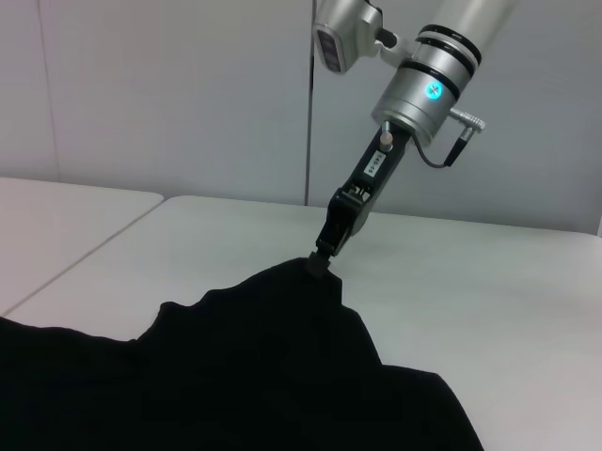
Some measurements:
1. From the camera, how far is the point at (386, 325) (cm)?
49.6
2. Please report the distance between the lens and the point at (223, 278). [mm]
571
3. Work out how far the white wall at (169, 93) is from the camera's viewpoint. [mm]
780
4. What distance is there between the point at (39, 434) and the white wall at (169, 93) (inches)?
20.8
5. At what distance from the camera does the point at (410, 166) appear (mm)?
755
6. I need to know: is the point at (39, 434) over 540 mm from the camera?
No
